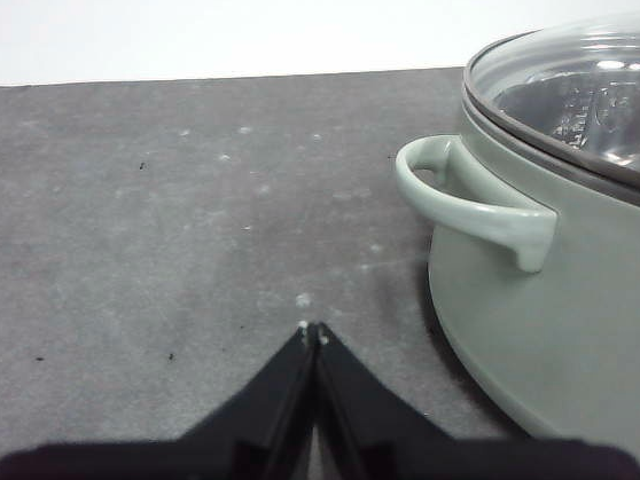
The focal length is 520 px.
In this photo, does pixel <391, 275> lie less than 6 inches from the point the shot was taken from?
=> No
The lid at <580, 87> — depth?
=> 11.9 inches
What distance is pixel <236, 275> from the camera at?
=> 13.7 inches
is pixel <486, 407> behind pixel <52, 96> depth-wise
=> No
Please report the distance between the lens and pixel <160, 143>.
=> 21.1 inches
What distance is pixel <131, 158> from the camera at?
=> 20.0 inches
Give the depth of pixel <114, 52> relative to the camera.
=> 27.4 inches
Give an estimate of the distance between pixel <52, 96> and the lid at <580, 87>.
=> 24.5 inches
